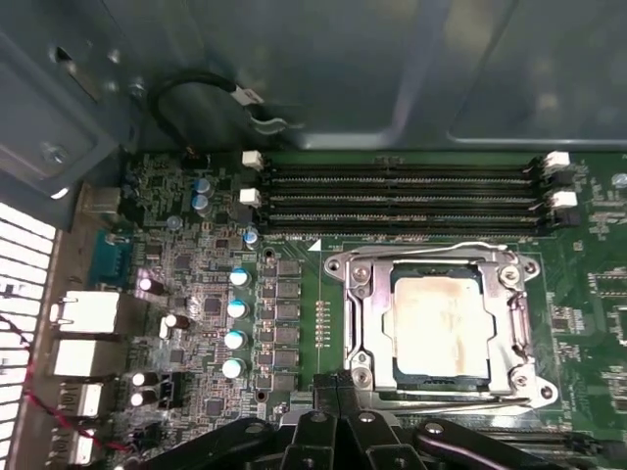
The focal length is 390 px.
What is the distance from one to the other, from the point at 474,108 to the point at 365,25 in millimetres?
69

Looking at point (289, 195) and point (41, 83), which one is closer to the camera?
point (41, 83)

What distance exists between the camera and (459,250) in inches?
7.36

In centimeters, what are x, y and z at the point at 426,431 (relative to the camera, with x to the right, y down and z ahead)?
(3.1, 5.2, 10.5)

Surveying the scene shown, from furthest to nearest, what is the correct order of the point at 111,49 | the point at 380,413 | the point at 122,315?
1. the point at 122,315
2. the point at 111,49
3. the point at 380,413

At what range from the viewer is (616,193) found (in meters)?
0.195

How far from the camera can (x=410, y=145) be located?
20.4 centimetres

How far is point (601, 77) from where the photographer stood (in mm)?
152

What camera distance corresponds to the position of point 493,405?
0.546 ft

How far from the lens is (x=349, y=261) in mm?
185

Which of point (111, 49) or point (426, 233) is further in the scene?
point (426, 233)

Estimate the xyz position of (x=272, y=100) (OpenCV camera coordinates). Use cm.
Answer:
(-1.7, -6.3, 17.5)

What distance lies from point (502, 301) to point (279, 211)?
0.369 feet

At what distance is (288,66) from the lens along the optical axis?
0.154m

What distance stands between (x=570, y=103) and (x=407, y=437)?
0.156 meters

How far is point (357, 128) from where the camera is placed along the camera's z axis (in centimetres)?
19.7

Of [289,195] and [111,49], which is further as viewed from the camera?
[289,195]

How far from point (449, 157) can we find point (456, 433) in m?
0.141

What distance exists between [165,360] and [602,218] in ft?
0.732

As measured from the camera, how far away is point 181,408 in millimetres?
174

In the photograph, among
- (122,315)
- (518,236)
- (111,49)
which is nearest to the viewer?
(111,49)

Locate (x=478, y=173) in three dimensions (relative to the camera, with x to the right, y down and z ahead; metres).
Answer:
(0.085, -0.033, 0.197)

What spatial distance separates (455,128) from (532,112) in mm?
34
